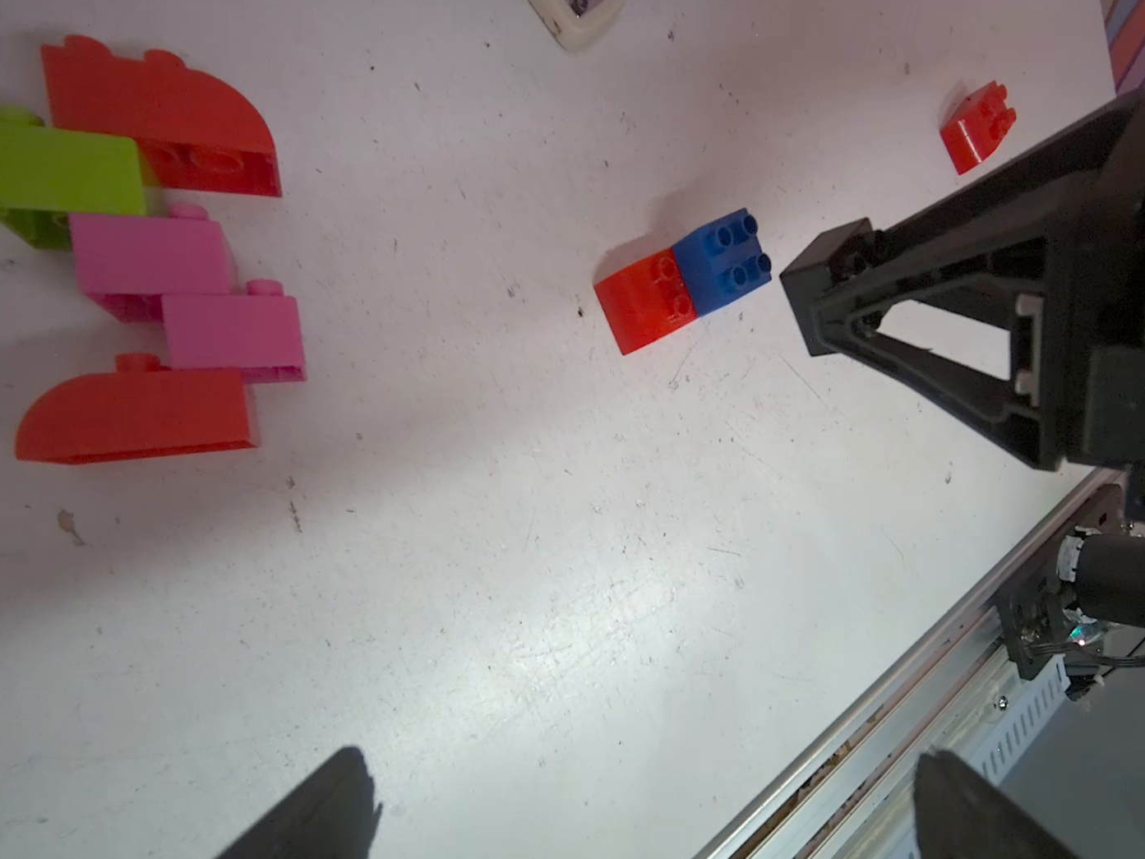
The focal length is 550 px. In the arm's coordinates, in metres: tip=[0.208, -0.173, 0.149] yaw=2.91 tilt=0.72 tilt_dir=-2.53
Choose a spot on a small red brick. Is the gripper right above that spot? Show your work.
Small red brick: at (976, 125)
Spot straight below the gripper: (457, 623)
Error right in the picture ≈ 0.329 m
Error up in the picture ≈ 0.277 m
Picture right, in the arm's axes = (cos(yaw), sin(yaw)) = (cos(2.91), sin(2.91)) = (-0.973, 0.230)
Picture up, in the arm's axes = (-sin(yaw), cos(yaw)) = (-0.230, -0.973)
Move = error right × picture right + error up × picture up = 0.329 × (-0.973, 0.230) + 0.277 × (-0.230, -0.973) = (-0.384, -0.194) m
Goal = tip + move = (0.208, -0.173) + (-0.384, -0.194) = (-0.176, -0.367) m
Length of the move = √((-0.384)² + (-0.194)²) = 0.430 m
Lined up (within 0.02 m)? 0.430 ≥ 0.02, so no
